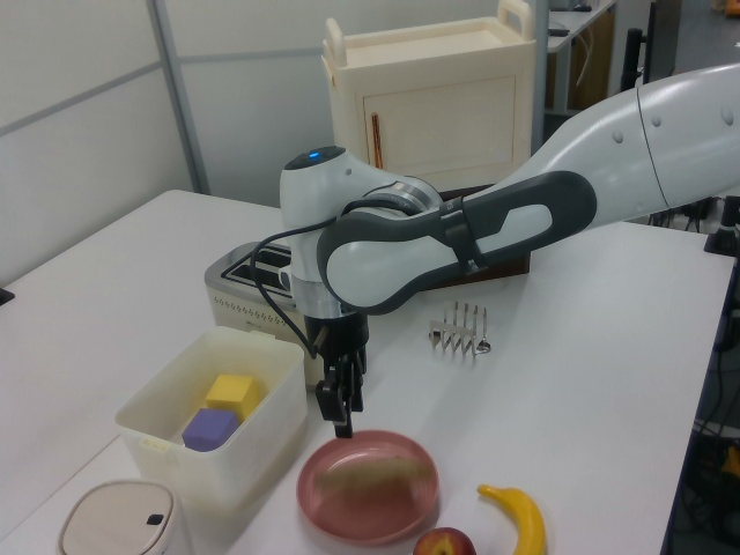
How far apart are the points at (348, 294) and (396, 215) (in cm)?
8.6
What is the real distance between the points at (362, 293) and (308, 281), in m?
0.138
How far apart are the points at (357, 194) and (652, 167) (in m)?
0.287
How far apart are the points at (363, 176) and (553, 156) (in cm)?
20.4
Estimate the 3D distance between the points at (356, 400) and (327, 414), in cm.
8.5
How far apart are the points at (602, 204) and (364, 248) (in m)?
0.207
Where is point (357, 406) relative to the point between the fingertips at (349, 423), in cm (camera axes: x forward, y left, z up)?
1.4, -1.0, 2.0
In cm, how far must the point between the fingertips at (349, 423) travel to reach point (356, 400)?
3.1
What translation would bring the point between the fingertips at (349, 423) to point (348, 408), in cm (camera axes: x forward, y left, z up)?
-5.3, 0.0, 2.9
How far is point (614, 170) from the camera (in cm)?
58.3
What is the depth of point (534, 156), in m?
0.611
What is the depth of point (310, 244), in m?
0.742
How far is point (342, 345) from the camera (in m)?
0.807
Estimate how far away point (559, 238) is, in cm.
59.6
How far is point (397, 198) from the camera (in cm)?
69.1
